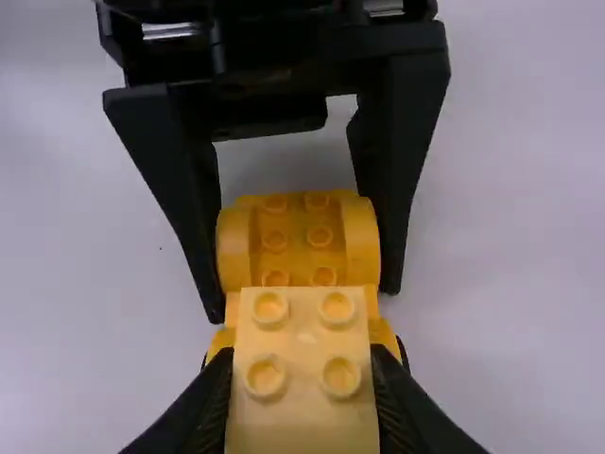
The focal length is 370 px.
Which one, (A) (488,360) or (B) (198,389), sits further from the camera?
(A) (488,360)

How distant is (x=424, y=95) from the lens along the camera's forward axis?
0.377 feet

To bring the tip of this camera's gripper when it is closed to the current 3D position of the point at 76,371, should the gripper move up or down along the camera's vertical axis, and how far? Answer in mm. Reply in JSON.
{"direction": "down", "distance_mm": 20}

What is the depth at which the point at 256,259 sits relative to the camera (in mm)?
130

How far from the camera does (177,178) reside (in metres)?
0.12

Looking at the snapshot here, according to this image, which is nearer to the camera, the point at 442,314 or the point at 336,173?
the point at 442,314

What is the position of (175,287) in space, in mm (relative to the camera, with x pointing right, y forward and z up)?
(-55, 160, -24)

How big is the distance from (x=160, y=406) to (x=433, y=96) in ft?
0.47

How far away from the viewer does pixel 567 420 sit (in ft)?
0.41

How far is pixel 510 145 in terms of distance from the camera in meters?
0.19

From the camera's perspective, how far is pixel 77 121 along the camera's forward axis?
22.2 cm

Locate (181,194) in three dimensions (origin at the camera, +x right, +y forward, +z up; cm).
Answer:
(-3.9, 11.8, 1.2)

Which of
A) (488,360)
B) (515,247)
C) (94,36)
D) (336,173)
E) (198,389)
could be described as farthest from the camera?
(94,36)

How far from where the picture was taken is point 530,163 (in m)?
0.18

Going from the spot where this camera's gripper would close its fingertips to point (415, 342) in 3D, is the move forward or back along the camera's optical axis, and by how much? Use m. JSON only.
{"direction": "forward", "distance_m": 0.045}

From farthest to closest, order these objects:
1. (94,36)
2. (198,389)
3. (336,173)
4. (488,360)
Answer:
(94,36) → (336,173) → (488,360) → (198,389)

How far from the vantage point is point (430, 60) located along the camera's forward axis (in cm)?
11.1

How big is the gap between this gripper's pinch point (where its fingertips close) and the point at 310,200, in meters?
0.06

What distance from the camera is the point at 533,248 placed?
0.16 meters

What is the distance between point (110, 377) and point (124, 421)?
18 mm

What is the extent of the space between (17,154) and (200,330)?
158 mm

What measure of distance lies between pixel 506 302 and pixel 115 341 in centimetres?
15.7

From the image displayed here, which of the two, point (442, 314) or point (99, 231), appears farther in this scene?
point (99, 231)

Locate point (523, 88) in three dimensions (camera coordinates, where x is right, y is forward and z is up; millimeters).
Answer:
(126, 211, 82)

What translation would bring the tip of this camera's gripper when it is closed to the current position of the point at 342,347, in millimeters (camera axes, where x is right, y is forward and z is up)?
(9, -7, 7)

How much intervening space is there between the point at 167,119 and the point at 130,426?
107 mm

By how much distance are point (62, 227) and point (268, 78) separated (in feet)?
0.44
